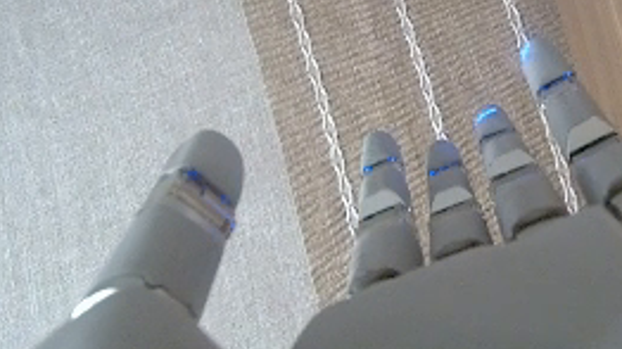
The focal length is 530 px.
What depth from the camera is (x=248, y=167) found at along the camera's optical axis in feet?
1.83

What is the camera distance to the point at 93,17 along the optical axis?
2.057 ft

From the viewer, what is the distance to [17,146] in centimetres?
64.1

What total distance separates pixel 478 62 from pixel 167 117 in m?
0.32

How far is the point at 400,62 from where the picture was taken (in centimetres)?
52.0

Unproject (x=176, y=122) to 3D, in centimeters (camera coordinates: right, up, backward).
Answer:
(-12.7, 5.2, -58.7)

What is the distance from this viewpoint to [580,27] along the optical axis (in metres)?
0.41

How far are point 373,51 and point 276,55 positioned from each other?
0.329ft

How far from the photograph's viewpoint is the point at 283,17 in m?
0.56

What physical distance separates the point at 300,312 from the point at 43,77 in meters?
0.36

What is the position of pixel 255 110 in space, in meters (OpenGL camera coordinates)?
(-0.050, 0.061, -0.562)

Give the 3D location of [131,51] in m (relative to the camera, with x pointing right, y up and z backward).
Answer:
(-0.178, 0.122, -0.610)

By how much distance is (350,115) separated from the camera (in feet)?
1.74

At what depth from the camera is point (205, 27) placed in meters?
0.59

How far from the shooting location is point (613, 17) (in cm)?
32.5
